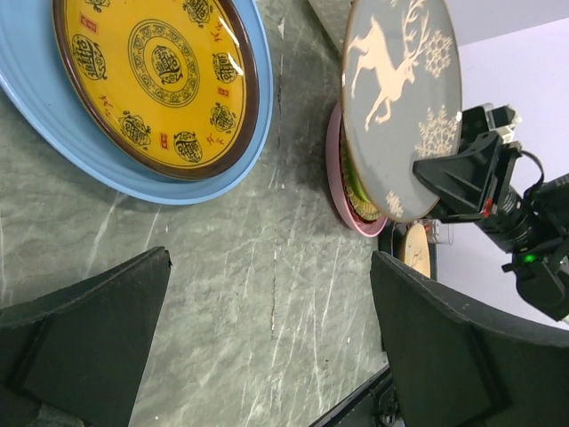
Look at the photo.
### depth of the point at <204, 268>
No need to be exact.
261 mm

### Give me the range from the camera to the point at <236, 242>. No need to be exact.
291 mm

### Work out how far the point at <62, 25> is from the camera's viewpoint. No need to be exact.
160 mm

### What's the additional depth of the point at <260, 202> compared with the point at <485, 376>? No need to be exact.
253 mm

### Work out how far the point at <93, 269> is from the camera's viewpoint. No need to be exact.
193 mm

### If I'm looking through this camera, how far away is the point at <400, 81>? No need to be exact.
301 mm

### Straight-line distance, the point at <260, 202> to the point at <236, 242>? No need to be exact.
46 mm

